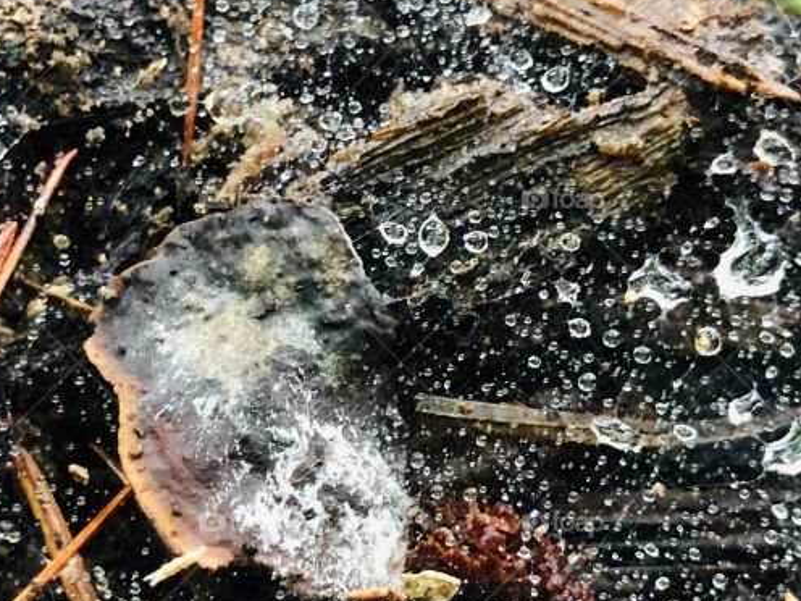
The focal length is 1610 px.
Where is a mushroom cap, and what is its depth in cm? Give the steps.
Location: (260, 398)
Edges: (202, 220), (331, 596)
Span in pixels = √((331 - 202)² + (596 - 220)²) = 398 px
Actual span ≈ 2.6 cm
Depth = focal length × actual span / span in pixels = 1610 × 2.6 / 398 = 10.5 cm
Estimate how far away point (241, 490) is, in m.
0.102
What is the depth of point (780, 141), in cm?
11.5
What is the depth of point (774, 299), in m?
0.115
